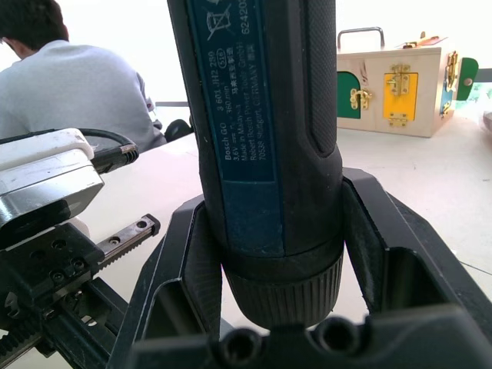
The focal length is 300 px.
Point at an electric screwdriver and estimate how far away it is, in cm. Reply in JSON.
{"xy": [258, 58], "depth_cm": 5.8}
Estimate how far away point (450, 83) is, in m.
0.463
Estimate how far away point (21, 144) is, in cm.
10.9
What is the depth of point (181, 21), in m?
0.060
